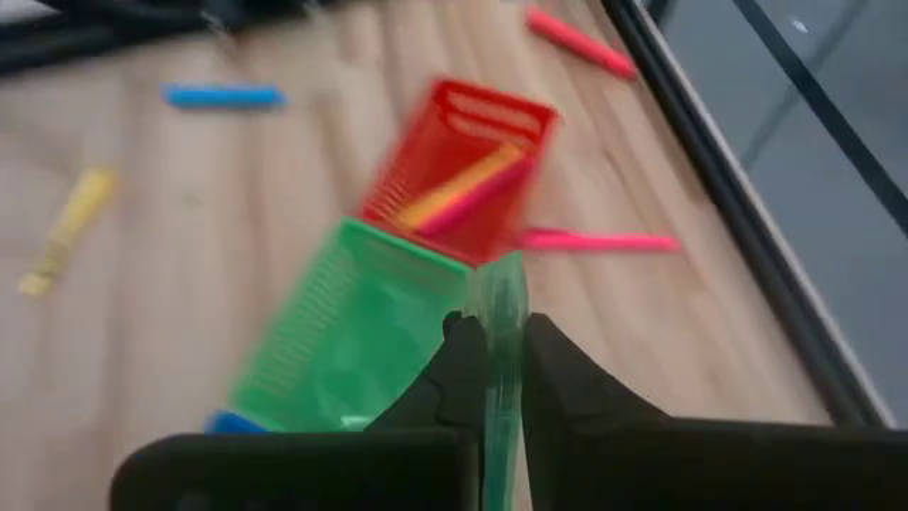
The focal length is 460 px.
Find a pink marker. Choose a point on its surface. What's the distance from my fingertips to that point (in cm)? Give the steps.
Where the fingertips would meet: pixel (494, 336), depth ≈ 10.9 cm
Pink marker: pixel (541, 239), depth ≈ 38.5 cm
Ahead = object depth - fingertip depth = 38.5 - 10.9 = 27.6 cm
Right of the fingertips ≈ 6.6 cm
Down from the fingertips ≈ -3.5 cm
Total distance = sqrt(ahead^2 + right^2 + down^2) = sqrt(27.6^2 + 6.6^2 + (-3.5)^2) = 28.6 cm
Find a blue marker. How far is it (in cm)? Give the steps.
Pixel: (187, 97)
Opposite edges: (165, 96), (284, 96)
Size in pixels = 284 - 165 = 119 px
Real size ≈ 12.7 cm
Depth = focal length * real size / size in pixels = 460 * 12.7 / 119 = 49.1 cm
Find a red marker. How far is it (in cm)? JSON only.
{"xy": [549, 27], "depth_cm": 47.5}
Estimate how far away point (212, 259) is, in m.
0.407
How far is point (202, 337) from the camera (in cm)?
37.8
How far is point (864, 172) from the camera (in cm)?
135.7
